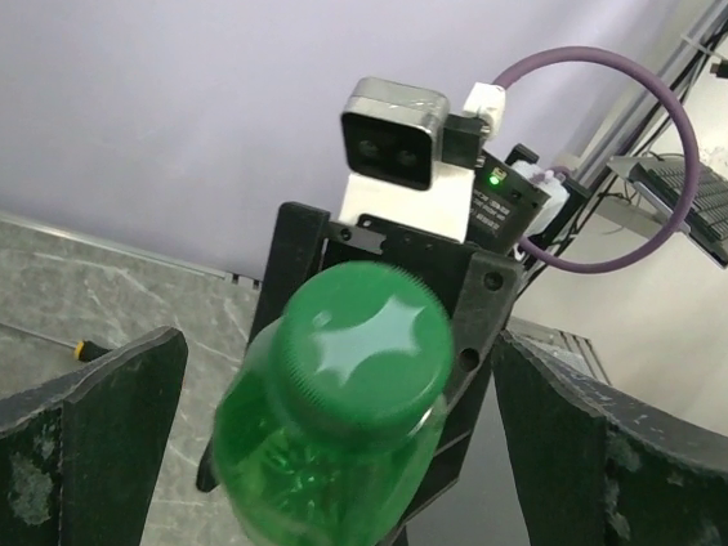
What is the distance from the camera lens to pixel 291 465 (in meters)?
0.104

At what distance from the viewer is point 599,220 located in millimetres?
821

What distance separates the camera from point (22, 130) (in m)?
0.635

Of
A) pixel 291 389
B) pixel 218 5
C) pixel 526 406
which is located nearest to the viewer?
pixel 291 389

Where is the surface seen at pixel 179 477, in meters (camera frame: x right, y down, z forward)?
(-0.170, 0.188, 0.509)

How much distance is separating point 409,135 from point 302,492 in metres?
0.159

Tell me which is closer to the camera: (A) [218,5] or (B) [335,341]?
(B) [335,341]

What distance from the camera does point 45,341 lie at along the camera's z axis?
1.815 ft

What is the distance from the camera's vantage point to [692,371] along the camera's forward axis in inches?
45.59

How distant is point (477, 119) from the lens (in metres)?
0.237

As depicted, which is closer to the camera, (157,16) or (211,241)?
(157,16)

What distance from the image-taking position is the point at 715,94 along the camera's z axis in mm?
793

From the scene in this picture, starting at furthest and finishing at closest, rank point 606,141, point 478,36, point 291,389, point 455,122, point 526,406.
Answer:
point 606,141 → point 478,36 → point 455,122 → point 526,406 → point 291,389

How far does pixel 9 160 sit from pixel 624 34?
740mm

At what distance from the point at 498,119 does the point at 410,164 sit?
0.047m

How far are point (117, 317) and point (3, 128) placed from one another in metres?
0.260

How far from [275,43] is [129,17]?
0.151m

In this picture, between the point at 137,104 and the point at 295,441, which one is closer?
the point at 295,441

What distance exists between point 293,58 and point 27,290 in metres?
0.382

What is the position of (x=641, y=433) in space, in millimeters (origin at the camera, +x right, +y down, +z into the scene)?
(40, 23, 80)

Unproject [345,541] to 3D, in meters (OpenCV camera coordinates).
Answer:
(-0.004, 0.055, 0.113)

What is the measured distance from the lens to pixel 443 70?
2.102 ft

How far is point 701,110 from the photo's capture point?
0.807m
